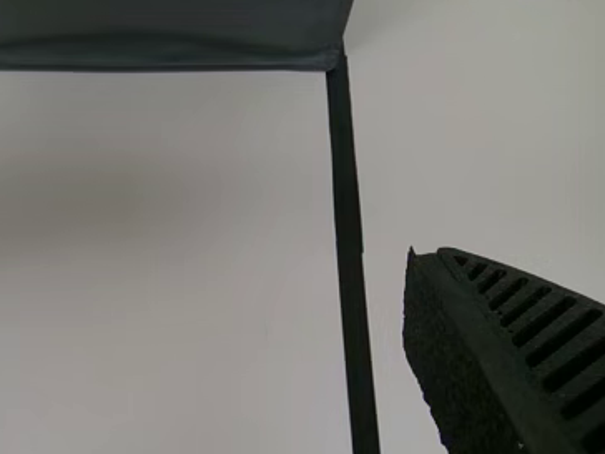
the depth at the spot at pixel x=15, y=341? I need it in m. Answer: ~0.417m
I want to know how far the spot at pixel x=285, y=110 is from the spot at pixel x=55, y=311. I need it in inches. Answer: ~9.3in
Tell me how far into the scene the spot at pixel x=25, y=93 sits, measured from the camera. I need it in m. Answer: ~0.498m
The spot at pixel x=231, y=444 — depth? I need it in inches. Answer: ~16.2in
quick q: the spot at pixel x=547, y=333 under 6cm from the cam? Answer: no
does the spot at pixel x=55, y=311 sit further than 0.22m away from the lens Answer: yes
